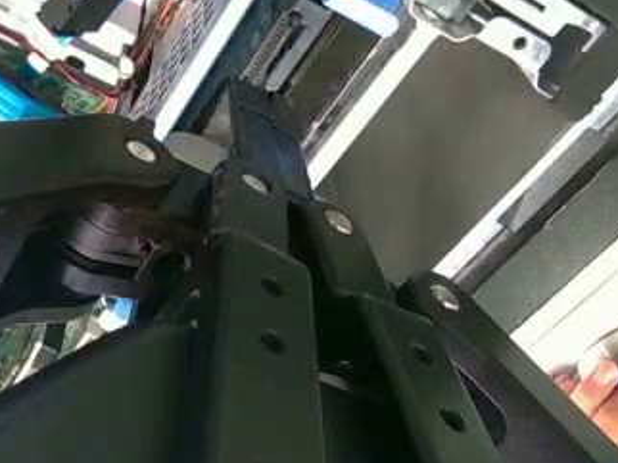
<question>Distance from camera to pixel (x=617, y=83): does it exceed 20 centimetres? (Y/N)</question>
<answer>N</answer>
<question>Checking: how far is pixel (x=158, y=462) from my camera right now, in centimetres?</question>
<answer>7.4 centimetres</answer>
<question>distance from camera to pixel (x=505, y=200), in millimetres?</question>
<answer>193 millimetres</answer>
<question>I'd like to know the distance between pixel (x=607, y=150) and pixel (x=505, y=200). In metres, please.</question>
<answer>0.025 metres</answer>
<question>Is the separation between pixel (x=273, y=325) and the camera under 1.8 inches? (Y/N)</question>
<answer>N</answer>
